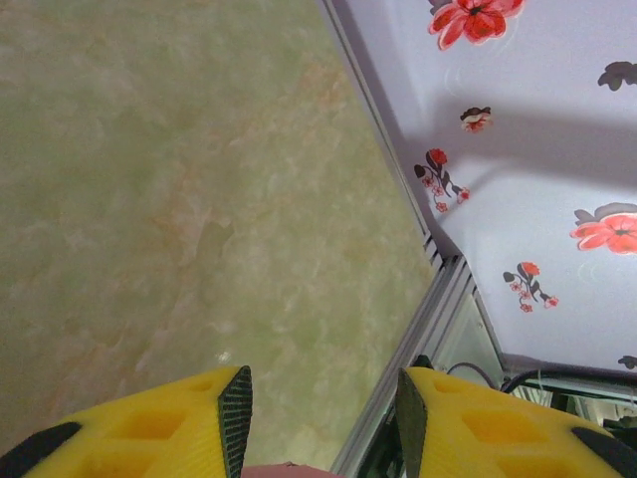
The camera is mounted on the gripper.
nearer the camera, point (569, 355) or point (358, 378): Point (358, 378)
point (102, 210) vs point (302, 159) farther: Point (302, 159)
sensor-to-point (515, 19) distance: 46 cm
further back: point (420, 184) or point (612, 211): Point (420, 184)
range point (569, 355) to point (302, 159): 63 cm
